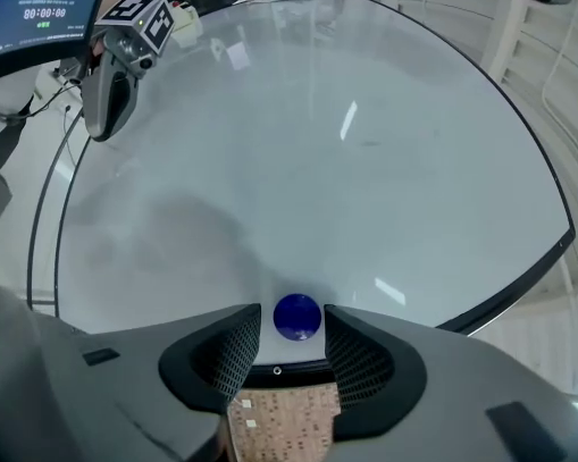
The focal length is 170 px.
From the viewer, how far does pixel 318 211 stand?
12.1cm

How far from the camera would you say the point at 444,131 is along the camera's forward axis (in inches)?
4.88

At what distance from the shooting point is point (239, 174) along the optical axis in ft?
0.46

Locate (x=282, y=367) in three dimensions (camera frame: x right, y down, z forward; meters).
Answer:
(-0.005, 0.092, 0.099)

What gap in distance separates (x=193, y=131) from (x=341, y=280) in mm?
213

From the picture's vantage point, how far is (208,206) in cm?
13.5

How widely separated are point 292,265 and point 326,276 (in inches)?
0.94

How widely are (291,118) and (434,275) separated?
7.19 inches

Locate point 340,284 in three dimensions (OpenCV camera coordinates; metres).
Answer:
(0.033, 0.035, 0.107)

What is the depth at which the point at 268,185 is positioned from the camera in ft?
0.43

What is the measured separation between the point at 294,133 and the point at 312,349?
172 millimetres

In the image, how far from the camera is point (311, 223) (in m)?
0.12

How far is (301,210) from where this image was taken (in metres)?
0.12

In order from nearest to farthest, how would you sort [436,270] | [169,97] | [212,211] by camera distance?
1. [436,270]
2. [212,211]
3. [169,97]

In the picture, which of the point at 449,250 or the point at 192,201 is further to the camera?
the point at 192,201

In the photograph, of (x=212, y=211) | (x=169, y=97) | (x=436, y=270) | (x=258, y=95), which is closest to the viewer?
(x=436, y=270)

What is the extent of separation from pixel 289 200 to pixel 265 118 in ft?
0.32

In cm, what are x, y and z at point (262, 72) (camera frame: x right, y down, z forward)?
(-3.8, -21.5, 17.7)

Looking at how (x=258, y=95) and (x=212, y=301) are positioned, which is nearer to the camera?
(x=212, y=301)

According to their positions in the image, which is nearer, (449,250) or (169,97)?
(449,250)

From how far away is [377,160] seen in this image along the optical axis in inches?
4.94

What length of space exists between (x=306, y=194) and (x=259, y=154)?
0.06 metres

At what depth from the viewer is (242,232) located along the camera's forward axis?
4.93 inches
